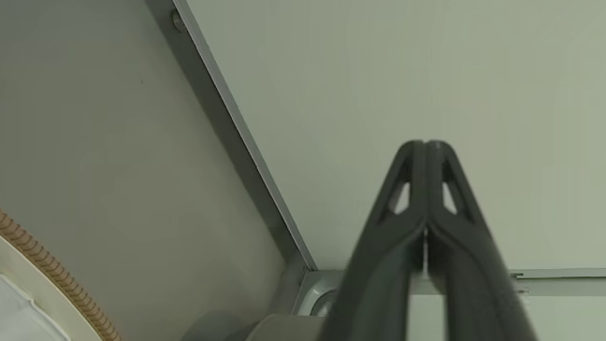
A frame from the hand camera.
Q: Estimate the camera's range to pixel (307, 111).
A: About 71.6 cm.
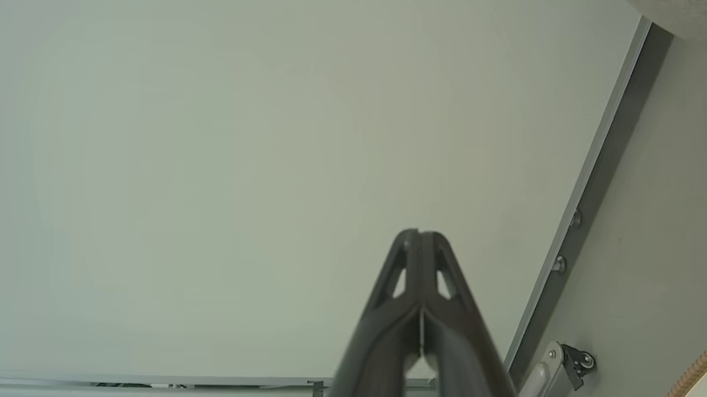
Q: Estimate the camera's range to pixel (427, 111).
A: About 63.1 cm.
